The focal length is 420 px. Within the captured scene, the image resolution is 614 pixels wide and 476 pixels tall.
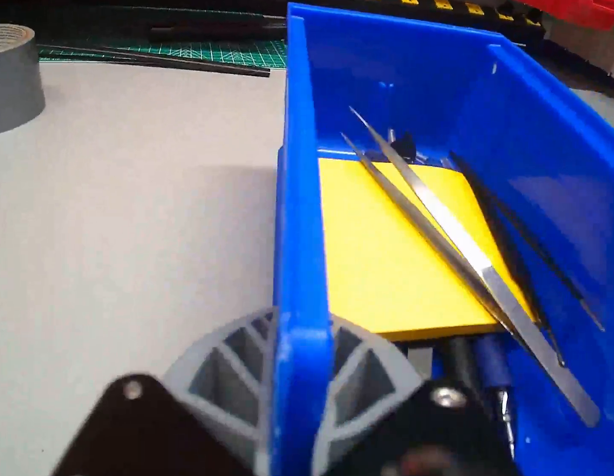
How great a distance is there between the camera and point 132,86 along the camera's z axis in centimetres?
30.2

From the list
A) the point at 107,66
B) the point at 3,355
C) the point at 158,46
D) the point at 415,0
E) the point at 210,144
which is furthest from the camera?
the point at 415,0

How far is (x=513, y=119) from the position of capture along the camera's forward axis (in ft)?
0.58

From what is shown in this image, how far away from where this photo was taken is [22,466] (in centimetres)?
10.1

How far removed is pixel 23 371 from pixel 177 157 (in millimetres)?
143

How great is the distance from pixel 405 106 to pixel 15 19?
0.48 meters

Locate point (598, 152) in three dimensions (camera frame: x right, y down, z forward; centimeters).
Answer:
(10.1, -2.8, 13.3)

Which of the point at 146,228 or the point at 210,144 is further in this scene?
the point at 210,144

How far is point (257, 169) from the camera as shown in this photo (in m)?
0.23

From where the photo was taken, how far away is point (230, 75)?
34.7 cm

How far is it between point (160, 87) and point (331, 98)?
16.8 centimetres

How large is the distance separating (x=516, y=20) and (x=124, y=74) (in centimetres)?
65.6

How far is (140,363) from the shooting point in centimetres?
13.3

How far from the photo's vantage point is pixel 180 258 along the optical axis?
0.563 ft

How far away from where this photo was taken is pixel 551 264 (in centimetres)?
15.0

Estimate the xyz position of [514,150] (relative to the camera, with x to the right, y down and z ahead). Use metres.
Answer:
(0.092, -0.037, 0.177)

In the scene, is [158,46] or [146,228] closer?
[146,228]

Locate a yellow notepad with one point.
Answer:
(385, 244)
